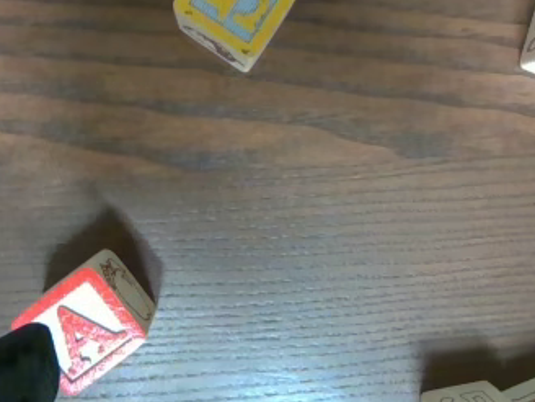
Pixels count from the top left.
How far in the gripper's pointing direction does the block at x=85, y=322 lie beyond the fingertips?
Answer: 5.3 centimeters
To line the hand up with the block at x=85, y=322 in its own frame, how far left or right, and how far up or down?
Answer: left: 6.8 centimeters; down: 4.1 centimeters
